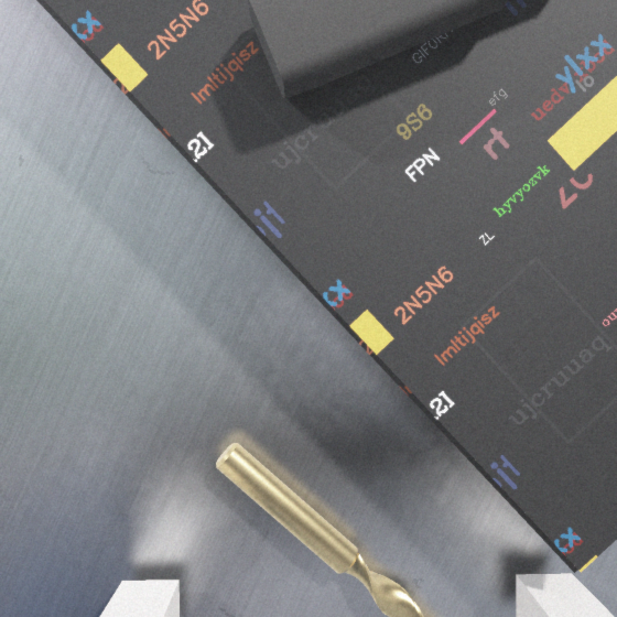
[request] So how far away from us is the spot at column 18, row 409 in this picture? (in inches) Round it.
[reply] 5
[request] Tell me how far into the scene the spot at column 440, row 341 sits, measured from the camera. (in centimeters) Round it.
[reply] 11
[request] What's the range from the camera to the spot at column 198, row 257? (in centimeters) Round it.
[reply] 13
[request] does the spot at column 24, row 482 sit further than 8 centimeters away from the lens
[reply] Yes
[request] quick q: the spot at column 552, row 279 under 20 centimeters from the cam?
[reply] Yes
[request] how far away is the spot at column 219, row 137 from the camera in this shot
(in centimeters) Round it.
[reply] 11
